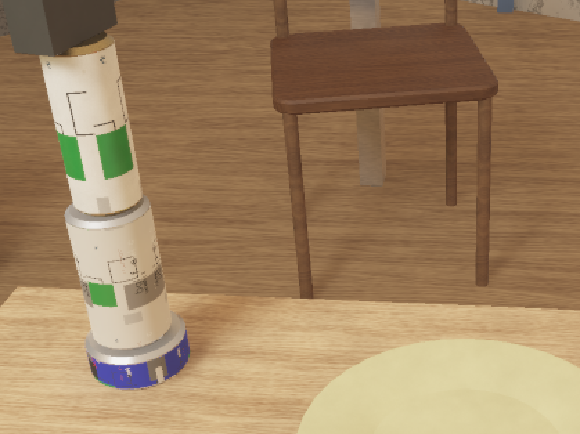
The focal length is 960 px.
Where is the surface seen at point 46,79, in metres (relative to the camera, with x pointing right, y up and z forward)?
(-0.174, 0.098, 0.715)

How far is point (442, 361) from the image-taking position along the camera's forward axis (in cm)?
78.7

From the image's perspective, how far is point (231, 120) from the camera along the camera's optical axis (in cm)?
297.8

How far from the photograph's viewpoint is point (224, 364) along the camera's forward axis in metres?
0.838

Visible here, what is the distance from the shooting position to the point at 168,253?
2286 mm

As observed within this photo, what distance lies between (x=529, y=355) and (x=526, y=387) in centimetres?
3.5

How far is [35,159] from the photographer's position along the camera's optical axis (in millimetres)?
2833

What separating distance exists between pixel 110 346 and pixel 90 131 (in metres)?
0.189

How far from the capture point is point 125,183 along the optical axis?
2.459 feet

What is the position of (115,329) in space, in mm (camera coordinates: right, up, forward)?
(-141, -92, 795)

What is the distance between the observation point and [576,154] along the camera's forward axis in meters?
2.580

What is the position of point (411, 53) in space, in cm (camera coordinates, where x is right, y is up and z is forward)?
(25.6, 34.4, 201.4)

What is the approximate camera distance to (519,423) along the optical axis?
0.721m

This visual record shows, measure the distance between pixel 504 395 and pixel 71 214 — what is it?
1.214 ft

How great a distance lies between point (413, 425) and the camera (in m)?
0.732

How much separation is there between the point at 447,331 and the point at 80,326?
0.340 metres
